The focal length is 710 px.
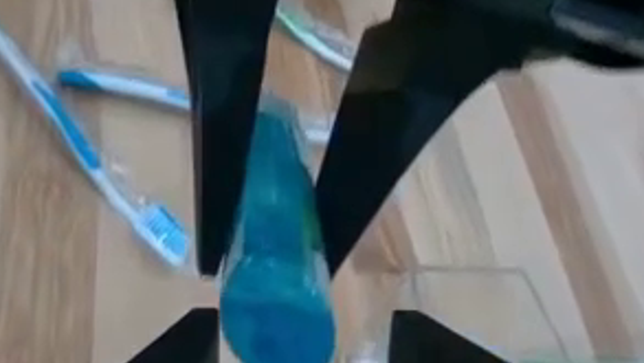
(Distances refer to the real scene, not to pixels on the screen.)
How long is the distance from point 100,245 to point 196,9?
0.210m

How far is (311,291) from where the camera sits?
134 millimetres

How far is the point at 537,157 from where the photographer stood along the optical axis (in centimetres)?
47.4

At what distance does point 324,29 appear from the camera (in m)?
0.477

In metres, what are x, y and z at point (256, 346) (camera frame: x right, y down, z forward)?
(-0.013, 0.032, 0.135)

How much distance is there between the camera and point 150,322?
1.026 ft

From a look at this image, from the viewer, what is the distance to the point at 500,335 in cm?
37.8

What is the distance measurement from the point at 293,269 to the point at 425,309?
247 millimetres

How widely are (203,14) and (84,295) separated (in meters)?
0.203

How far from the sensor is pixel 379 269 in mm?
376

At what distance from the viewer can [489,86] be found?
50.1cm

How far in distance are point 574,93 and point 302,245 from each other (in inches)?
16.94

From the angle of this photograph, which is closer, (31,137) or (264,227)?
(264,227)

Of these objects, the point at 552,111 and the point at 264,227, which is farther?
the point at 552,111

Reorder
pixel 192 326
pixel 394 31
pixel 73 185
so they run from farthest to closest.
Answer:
pixel 73 185 > pixel 394 31 > pixel 192 326

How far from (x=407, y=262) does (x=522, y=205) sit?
0.096 m

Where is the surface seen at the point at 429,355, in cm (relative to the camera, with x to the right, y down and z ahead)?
(1.3, 2.1, 8.9)

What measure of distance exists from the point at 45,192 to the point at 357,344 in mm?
167

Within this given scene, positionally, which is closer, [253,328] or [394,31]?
[253,328]

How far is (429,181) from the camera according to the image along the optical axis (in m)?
0.428

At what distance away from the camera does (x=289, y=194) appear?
159 mm

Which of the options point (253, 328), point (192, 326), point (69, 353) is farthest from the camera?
point (69, 353)

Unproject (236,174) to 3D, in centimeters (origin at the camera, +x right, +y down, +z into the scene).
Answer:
(-1.9, -0.1, 15.9)
